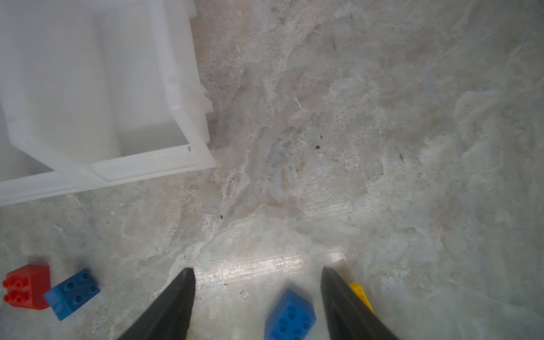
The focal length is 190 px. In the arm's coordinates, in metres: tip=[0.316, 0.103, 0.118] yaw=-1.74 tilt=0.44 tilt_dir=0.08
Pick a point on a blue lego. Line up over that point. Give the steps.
Blue lego: pixel (289, 316)
Where the gripper would land: (269, 216)
Offset right in the image ≈ 0.021 m
Offset up in the image ≈ -0.088 m
Image right, in the arm's axes = (cos(yaw), sin(yaw)) = (cos(-1.74), sin(-1.74)) = (-0.168, -0.986)
Image up, in the arm's axes = (-sin(yaw), cos(yaw)) = (0.986, -0.168)
Move = offset right × image right + offset up × image up = 0.021 × (-0.168, -0.986) + (-0.088) × (0.986, -0.168) = (-0.090, -0.006) m
Goal = tip + move = (0.316, 0.103) + (-0.090, -0.006) = (0.226, 0.097) m
Distance to move = √((-0.090)² + (-0.006)²) = 0.090 m
Already lined up (within 0.02 m)? 0.090 ≥ 0.02, so no
